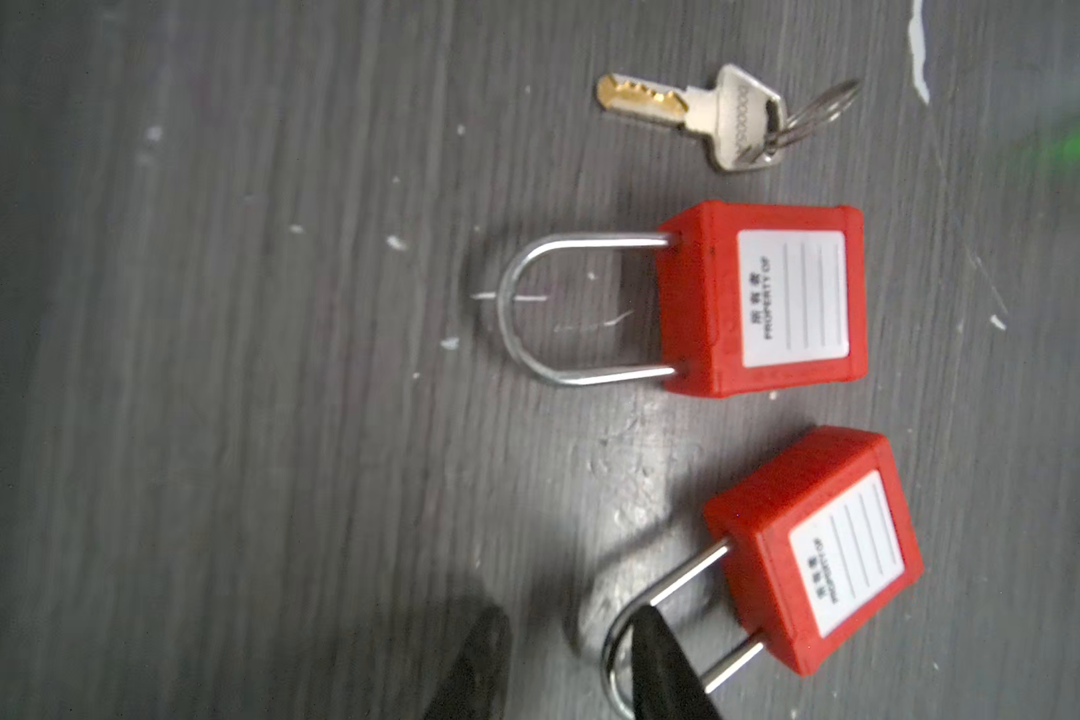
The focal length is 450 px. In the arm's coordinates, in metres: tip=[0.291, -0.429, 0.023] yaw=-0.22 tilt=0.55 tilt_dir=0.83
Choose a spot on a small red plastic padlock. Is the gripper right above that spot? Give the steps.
Small red plastic padlock: pixel (760, 270)
Where the gripper would land: (551, 615)
Offset right in the picture ≈ 0.041 m
Offset up in the picture ≈ 0.073 m
Picture right, in the arm's axes = (cos(yaw), sin(yaw)) = (cos(-0.22), sin(-0.22)) = (0.976, -0.218)
Picture up, in the arm's axes = (-sin(yaw), cos(yaw)) = (0.218, 0.976)
Move = offset right * picture right + offset up * picture up = 0.041 * (0.976, -0.218) + 0.073 * (0.218, 0.976) = (0.056, 0.062) m
Goal = tip + move = (0.291, -0.429) + (0.056, 0.062) = (0.347, -0.367) m
Distance to move = sqrt(0.056^2 + 0.062^2) = 0.084 m
Lined up (within 0.02 m)? 0.084 >= 0.02, so no
